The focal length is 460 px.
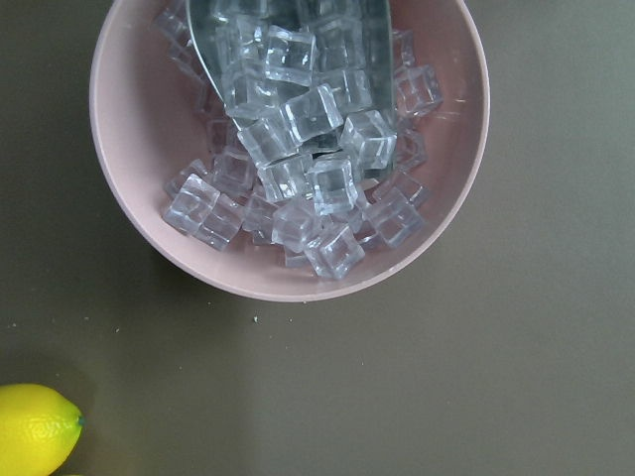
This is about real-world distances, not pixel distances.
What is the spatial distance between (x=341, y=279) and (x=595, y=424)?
248 mm

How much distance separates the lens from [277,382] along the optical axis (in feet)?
1.102

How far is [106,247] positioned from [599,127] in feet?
1.202

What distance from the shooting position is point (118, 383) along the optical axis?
1.092 ft

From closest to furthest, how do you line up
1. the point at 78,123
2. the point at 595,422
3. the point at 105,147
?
the point at 105,147, the point at 78,123, the point at 595,422

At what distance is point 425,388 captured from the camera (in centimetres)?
34.0

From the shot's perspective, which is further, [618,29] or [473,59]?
[618,29]

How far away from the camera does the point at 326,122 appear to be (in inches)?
9.20

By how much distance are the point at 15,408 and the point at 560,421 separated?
0.378 m

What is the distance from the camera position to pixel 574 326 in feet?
1.117

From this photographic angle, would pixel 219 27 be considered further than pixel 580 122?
No

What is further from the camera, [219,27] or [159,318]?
[159,318]

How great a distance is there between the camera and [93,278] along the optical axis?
12.93 inches

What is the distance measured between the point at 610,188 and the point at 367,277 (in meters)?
0.218

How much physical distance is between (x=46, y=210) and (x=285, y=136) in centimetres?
19.8

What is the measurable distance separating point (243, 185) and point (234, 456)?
20.5cm

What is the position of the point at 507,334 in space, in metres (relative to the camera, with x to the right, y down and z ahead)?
(0.140, 0.073, 0.339)

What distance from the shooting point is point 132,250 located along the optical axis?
1.077 ft

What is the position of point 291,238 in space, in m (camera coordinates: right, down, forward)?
(-0.015, 0.001, 0.256)

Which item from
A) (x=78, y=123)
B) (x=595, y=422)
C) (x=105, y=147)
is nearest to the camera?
(x=105, y=147)

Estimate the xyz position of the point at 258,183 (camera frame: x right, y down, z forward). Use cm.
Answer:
(-3.5, -3.1, 26.7)

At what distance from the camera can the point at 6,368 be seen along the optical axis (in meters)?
0.330

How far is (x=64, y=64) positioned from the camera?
0.320m
